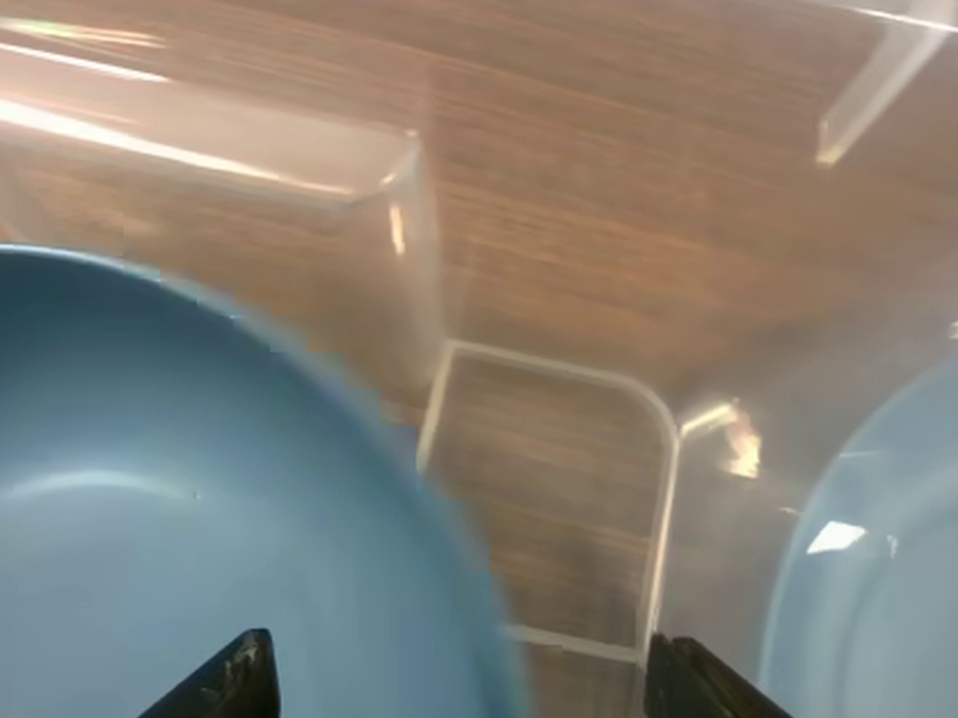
How far are the gripper fingertips from the container at pixel column 639, row 213?
Answer:
16.7 cm
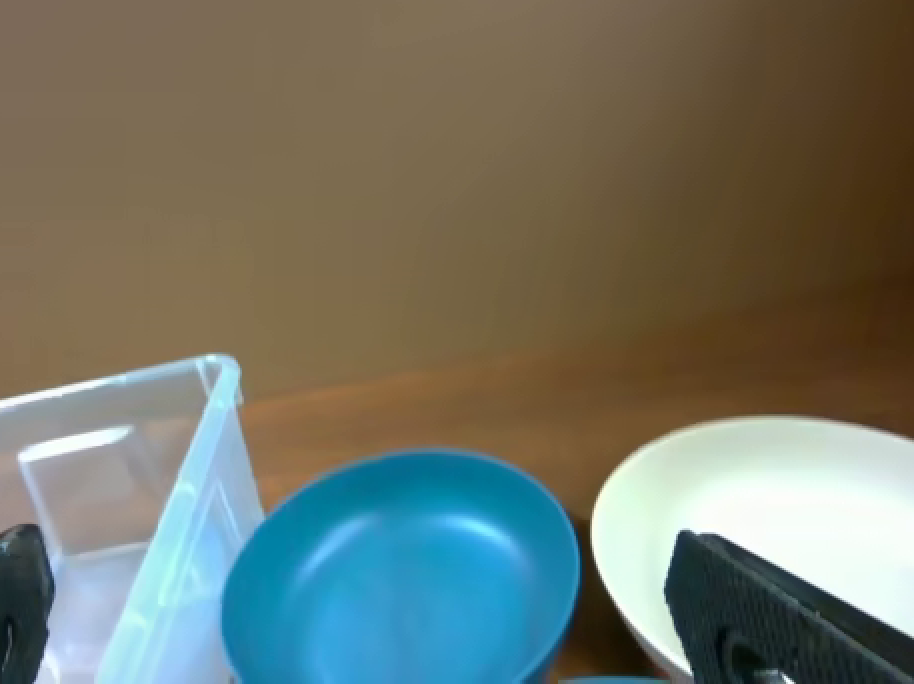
How far are the gripper fingertips from the dark blue round bowl at pixel column 407, row 575?
Answer:
33.5 cm
